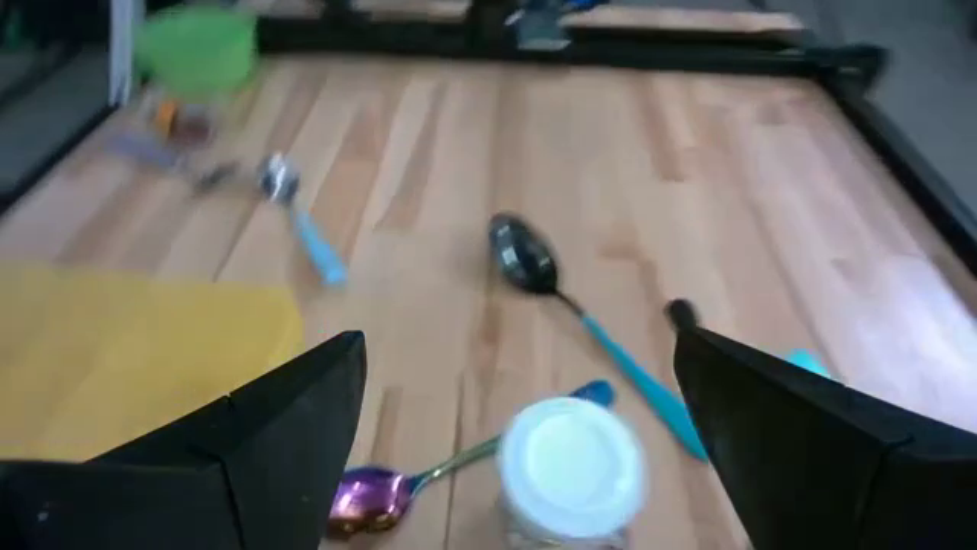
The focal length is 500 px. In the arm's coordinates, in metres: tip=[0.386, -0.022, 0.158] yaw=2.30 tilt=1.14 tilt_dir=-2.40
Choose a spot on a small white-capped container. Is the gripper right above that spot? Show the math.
Small white-capped container: pixel (571, 456)
Going straight down, the gripper lands at: (525, 470)
Error right in the image ≈ 0.015 m
Error up in the image ≈ 0.004 m
Image right, in the arm's axes = (cos(yaw), sin(yaw)) = (cos(2.30), sin(2.30)) = (-0.666, 0.746)
Image up, in the arm's axes = (-sin(yaw), cos(yaw)) = (-0.746, -0.666)
Move = error right × image right + error up × image up = 0.015 × (-0.666, 0.746) + 0.004 × (-0.746, -0.666) = (-0.013, 0.009) m
Goal = tip + move = (0.386, -0.022) + (-0.013, 0.009) = (0.373, -0.013) m
Distance to move = √((-0.013)² + 0.009²) = 0.016 m
Lined up (within 0.02 m)? 0.016 < 0.02, so yes
